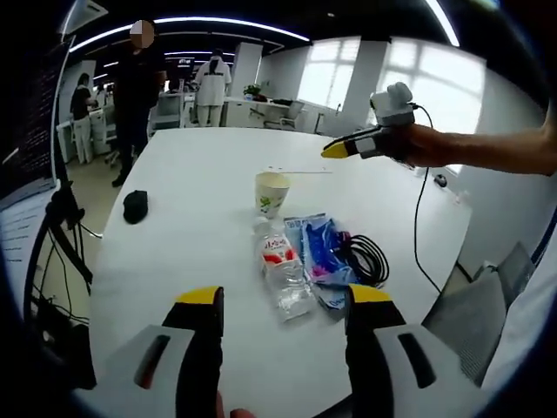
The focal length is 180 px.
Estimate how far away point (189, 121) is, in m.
2.345
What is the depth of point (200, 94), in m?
2.041
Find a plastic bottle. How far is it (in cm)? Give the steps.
Position in the image: (277, 257)
Edge pixels: (263, 273), (299, 257)
Size in the image = sqrt((299 - 263)**2 + (273 - 257)**2) = 39 px
True size ~ 5.6 cm
Depth = focal length * true size / size in the image = 180 * 5.6 / 39 = 25.8 cm
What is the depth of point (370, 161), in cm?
102.8
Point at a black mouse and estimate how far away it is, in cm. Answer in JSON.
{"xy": [136, 208], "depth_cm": 28.5}
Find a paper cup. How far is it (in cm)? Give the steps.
Position in the image: (271, 185)
Edge pixels: (270, 217), (273, 173)
Size in the image = sqrt((273 - 270)**2 + (217 - 173)**2) = 44 px
True size ~ 9.4 cm
Depth = focal length * true size / size in the image = 180 * 9.4 / 44 = 38.5 cm
